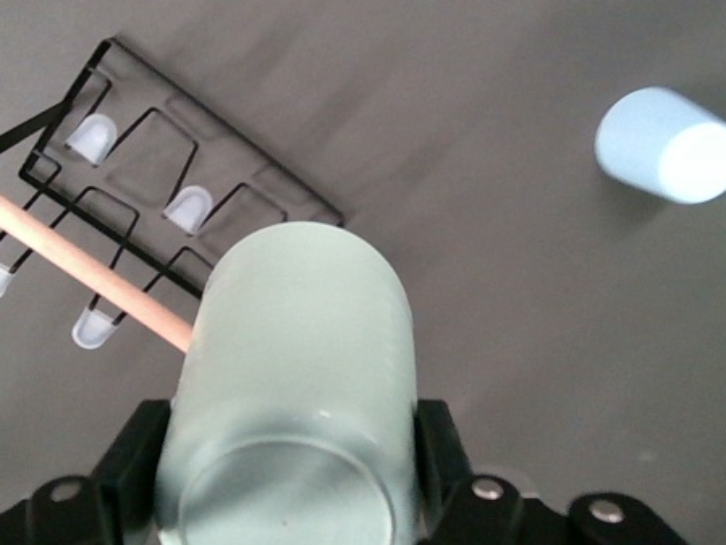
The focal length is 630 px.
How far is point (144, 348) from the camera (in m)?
0.54
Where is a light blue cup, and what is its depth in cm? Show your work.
Position in the image: (668, 146)
Endpoints: (649, 192), (693, 103)
Size in pixels = √((693 − 649)² + (192 − 103)²) = 99 px
True size ≈ 6.8 cm
Distance = focal length × true size / size in pixels = 630 × 6.8 / 99 = 43.3 cm
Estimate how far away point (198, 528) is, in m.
0.12
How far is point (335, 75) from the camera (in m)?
0.47
